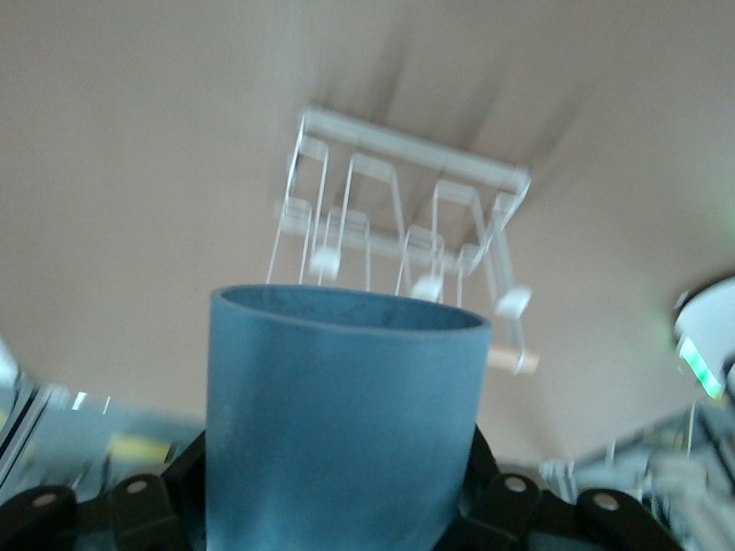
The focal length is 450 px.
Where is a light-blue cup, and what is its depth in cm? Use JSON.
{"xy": [342, 393], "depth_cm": 9.1}
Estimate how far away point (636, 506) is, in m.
0.101
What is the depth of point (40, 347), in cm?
73.0
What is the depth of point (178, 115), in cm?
40.7
